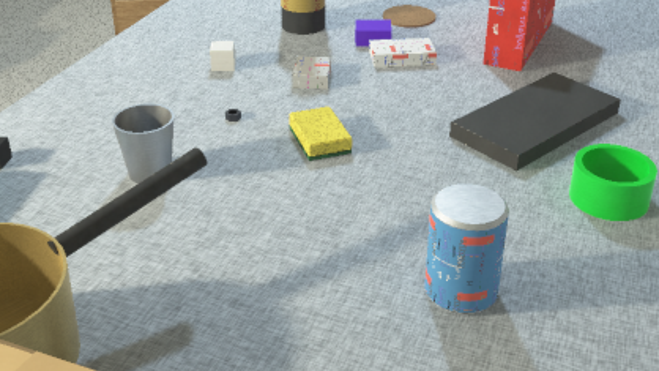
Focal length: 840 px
### What depth would a depth sensor at the camera report for the cup near (144, 146)?
98.3 centimeters

### Pixel (489, 116) or pixel (186, 160): which one is farther away from the camera?
pixel (489, 116)

### What's the length of the vector from the cup near (144, 146) to the box near (311, 73)?
33.1 centimeters

### Judging from the image, how far is pixel (631, 163) from pixel (525, 92)?
21.9 centimeters

### closer one? pixel (322, 76) / pixel (133, 112)
pixel (133, 112)

### Distance of the box near (311, 73) from camera < 200 centimeters?
yes

### Is pixel (631, 163) set back farther from the camera than pixel (525, 92)?
no

### Work out how far pixel (503, 228) is from the camera's viewpoint.
78.9 centimeters

